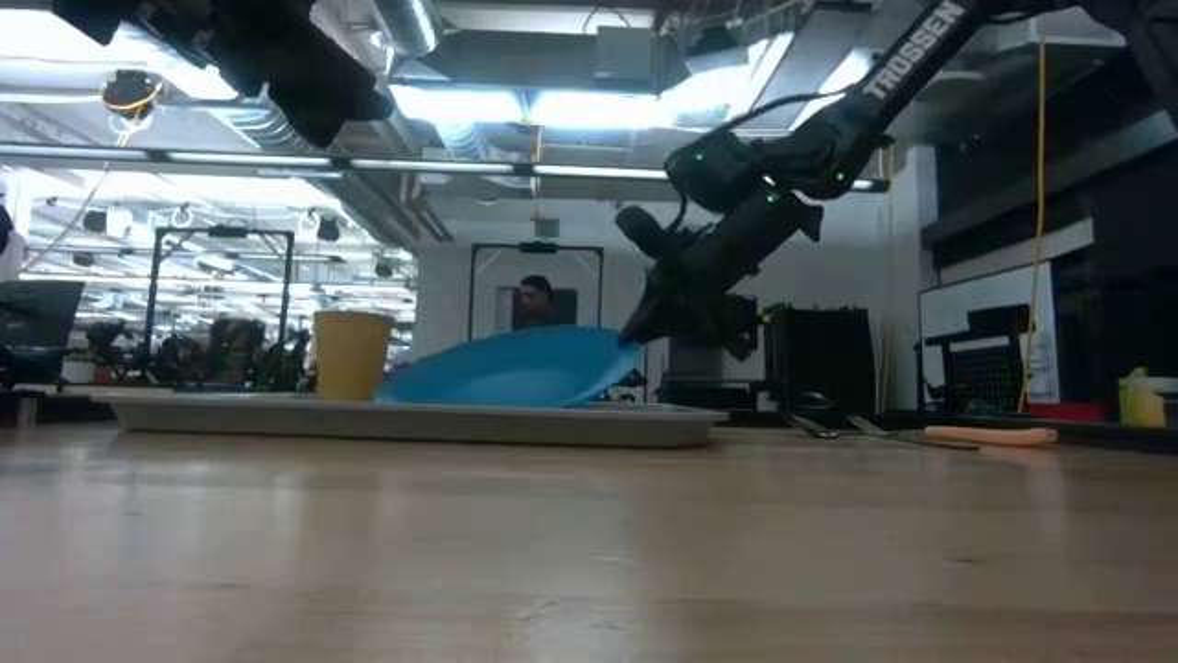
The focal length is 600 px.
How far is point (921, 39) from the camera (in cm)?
50.0
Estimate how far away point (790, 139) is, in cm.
52.8
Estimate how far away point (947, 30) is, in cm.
49.0
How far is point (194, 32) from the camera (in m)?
0.36
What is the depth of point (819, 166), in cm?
52.2
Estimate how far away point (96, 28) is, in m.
0.39
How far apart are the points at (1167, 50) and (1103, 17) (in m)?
0.07
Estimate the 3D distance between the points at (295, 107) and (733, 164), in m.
0.38
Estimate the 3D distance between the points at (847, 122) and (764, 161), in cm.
7.3
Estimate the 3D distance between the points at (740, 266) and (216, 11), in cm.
43.2
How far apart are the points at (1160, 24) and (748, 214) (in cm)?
30.4
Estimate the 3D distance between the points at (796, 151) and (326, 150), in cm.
38.6
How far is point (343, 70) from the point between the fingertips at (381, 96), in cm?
2.6
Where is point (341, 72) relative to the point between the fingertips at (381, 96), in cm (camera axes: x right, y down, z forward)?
-1.7, -0.6, -1.9
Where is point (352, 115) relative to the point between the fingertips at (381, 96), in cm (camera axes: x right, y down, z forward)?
-2.5, 0.5, 1.8
